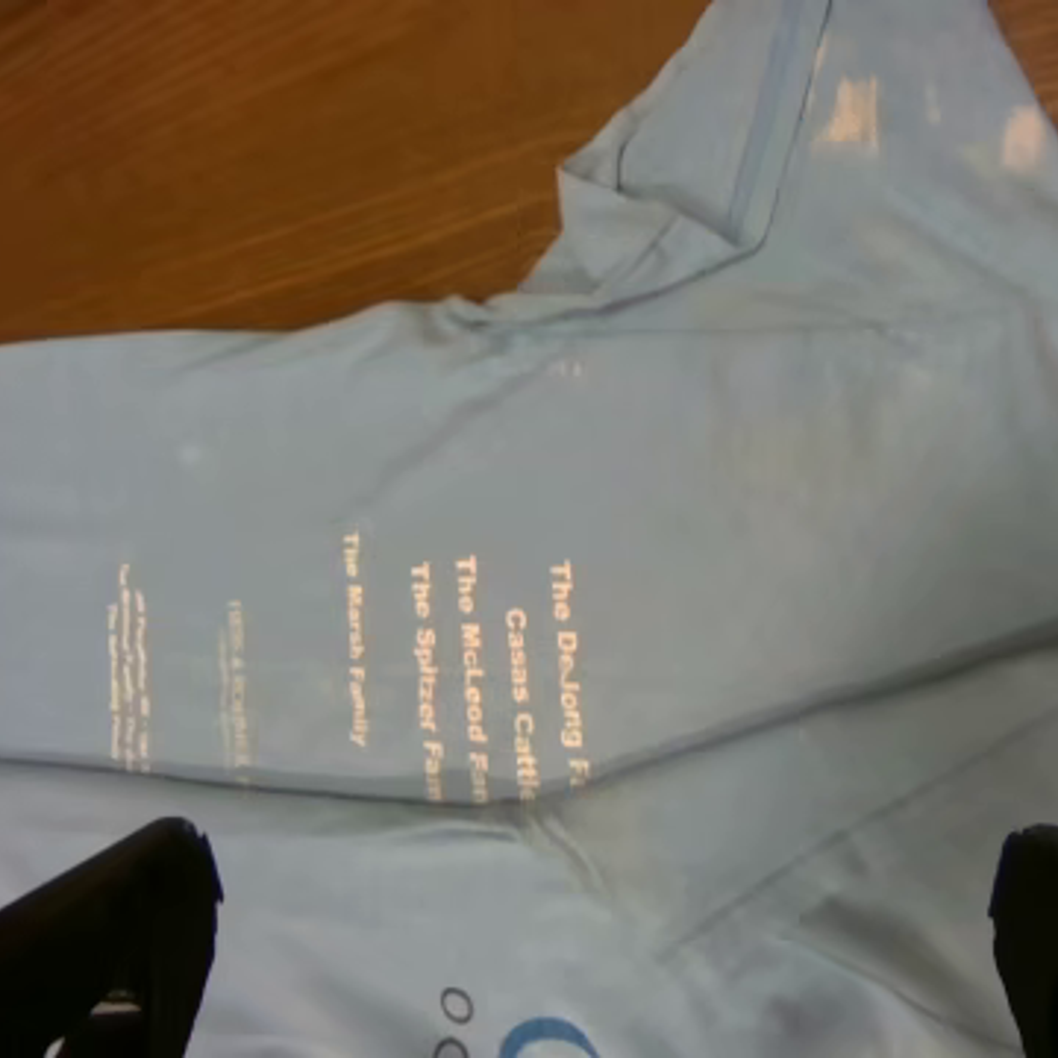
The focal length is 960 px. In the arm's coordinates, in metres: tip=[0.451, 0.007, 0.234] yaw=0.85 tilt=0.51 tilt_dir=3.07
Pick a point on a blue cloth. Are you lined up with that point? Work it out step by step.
Blue cloth: pixel (712, 574)
Where the gripper would land: (835, 610)
Gap right in the picture: about -0.043 m
Gap up in the picture: about 0.011 m
Picture right, in the arm's axes = (cos(yaw), sin(yaw)) = (cos(0.85), sin(0.85)) = (0.660, 0.751)
Picture up, in the arm's axes = (-sin(yaw), cos(yaw)) = (-0.751, 0.660)
Move = gap right * picture right + gap up * picture up = -0.043 * (0.660, 0.751) + 0.011 * (-0.751, 0.660) = (-0.037, -0.025) m
New position = tip + move = (0.451, 0.007) + (-0.037, -0.025) = (0.414, -0.018) m
Distance to move = sqrt((-0.037)^2 + (-0.025)^2) = 0.045 m
Lined up (within 0.02 m)? 0.045 >= 0.02, so no
